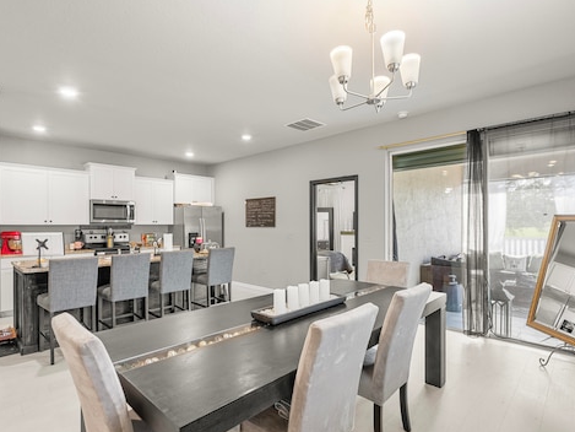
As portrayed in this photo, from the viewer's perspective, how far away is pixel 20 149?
5275 millimetres

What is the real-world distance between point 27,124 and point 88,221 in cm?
171

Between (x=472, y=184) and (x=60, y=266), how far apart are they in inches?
172

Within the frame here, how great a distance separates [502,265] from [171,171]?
617 cm

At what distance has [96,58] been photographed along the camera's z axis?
2805 mm

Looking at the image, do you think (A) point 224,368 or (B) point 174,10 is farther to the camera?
(B) point 174,10

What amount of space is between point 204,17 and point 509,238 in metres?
3.61

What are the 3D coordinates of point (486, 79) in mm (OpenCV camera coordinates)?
(1926, -1319, 3221)

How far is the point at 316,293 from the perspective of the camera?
222cm

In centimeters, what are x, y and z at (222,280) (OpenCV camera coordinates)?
(-90, 90, 453)

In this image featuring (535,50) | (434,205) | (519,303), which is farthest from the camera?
(434,205)

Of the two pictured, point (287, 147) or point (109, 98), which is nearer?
point (109, 98)

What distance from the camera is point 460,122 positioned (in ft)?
12.8

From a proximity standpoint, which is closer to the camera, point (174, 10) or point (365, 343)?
point (365, 343)

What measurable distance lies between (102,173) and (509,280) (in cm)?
623

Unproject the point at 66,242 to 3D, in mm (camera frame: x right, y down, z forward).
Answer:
(-3796, 463, 5675)

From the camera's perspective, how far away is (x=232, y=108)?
4.03m

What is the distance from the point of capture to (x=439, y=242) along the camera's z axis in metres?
4.21

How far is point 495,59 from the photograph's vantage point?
112 inches

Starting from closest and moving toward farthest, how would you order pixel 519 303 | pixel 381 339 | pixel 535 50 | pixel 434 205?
pixel 381 339, pixel 535 50, pixel 519 303, pixel 434 205

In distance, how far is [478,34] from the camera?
2.49 meters

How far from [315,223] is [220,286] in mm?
1861

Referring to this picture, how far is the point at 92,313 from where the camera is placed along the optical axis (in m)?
3.58
